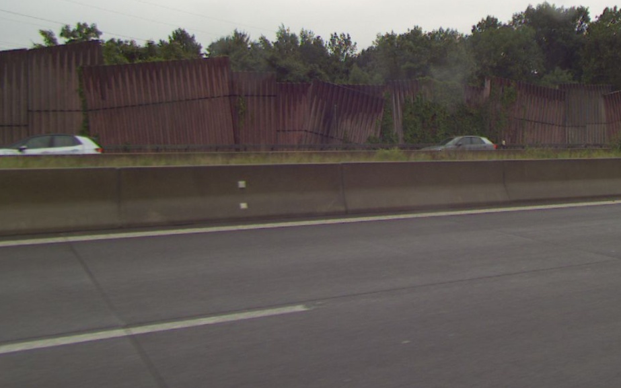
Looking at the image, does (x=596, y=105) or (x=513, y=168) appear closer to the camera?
(x=513, y=168)

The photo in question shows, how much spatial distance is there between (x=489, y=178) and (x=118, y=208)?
6.72 m

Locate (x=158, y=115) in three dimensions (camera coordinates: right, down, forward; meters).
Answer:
(-6.83, -3.48, 30.63)

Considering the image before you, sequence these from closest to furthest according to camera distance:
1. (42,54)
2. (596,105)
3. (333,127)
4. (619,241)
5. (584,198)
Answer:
(619,241)
(584,198)
(42,54)
(333,127)
(596,105)

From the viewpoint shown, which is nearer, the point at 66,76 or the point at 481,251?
the point at 481,251

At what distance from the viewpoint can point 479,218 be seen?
32.3 ft

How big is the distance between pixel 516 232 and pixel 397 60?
37759 millimetres

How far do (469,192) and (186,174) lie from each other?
5161 millimetres

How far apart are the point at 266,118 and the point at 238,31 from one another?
27.8 meters

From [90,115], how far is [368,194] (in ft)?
70.1

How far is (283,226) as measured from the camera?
919 centimetres

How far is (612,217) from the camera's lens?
1001 centimetres

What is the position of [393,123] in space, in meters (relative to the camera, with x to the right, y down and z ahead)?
(4.57, -3.70, 35.91)

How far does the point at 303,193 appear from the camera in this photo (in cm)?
1080

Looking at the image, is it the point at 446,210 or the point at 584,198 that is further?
the point at 584,198

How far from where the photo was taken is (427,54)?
45.0 metres

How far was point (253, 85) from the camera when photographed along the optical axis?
107ft

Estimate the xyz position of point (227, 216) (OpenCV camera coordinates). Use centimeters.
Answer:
(-122, 30, 1012)

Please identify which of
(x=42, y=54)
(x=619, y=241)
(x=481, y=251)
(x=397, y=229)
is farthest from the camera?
(x=42, y=54)

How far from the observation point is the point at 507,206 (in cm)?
1112

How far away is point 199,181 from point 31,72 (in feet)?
70.6

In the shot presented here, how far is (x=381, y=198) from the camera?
11.3 meters

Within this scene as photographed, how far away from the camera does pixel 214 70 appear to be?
31.5 meters
